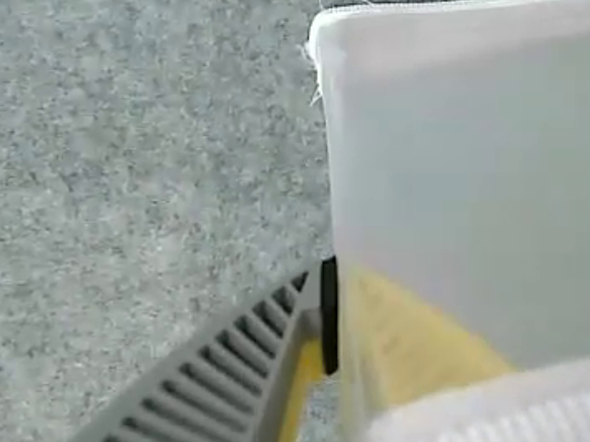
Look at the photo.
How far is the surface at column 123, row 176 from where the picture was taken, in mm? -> 270
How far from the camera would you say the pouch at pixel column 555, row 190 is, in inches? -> 7.4
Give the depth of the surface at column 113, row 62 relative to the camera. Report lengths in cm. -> 26.2
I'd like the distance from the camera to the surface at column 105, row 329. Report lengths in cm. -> 28.2
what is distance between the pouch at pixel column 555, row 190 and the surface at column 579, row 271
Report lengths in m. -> 0.021
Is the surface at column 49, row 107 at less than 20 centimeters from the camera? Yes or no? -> no
